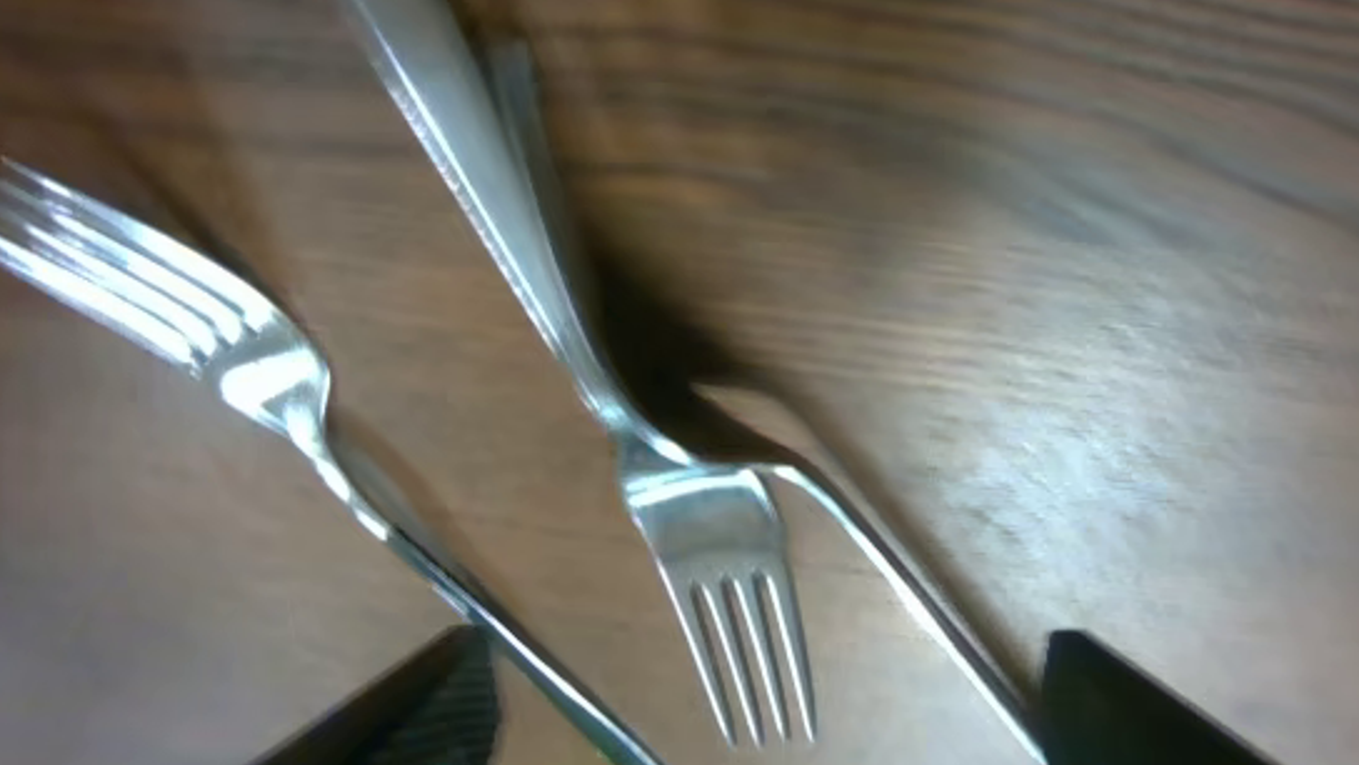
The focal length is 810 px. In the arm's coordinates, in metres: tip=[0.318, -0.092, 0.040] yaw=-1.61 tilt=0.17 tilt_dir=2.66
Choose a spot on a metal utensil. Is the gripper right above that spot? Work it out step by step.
Metal utensil: pixel (698, 498)
Spot straight below the gripper: (782, 412)
Gap right in the picture ~ -0.015 m
Gap up in the picture ~ -0.022 m
Picture right, in the arm's axes = (cos(yaw), sin(yaw)) = (cos(-1.61), sin(-1.61)) = (-0.039, -0.999)
Picture up, in the arm's axes = (-sin(yaw), cos(yaw)) = (0.999, -0.039)
Move = gap right * picture right + gap up * picture up = -0.015 * (-0.039, -0.999) + (-0.022) * (0.999, -0.039) = (-0.021, 0.016) m
New position = tip + move = (0.318, -0.092) + (-0.021, 0.016) = (0.297, -0.076) m
Length of the move = sqrt((-0.021)**2 + 0.016**2) = 0.026 m
Lined up (within 0.02 m)? 0.026 >= 0.02, so no
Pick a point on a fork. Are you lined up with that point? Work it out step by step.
Fork: pixel (48, 233)
Spot straight below the gripper: (782, 412)
Gap right in the picture ~ -0.121 m
Gap up in the picture ~ 0.027 m
Picture right, in the arm's axes = (cos(yaw), sin(yaw)) = (cos(-1.61), sin(-1.61)) = (-0.039, -0.999)
Picture up, in the arm's axes = (-sin(yaw), cos(yaw)) = (0.999, -0.039)
Move = gap right * picture right + gap up * picture up = -0.121 * (-0.039, -0.999) + 0.027 * (0.999, -0.039) = (0.032, 0.120) m
New position = tip + move = (0.318, -0.092) + (0.032, 0.120) = (0.350, 0.028) m
Length of the move = sqrt(0.032**2 + 0.120**2) = 0.124 m
Lined up (within 0.02 m)? 0.124 >= 0.02, so no
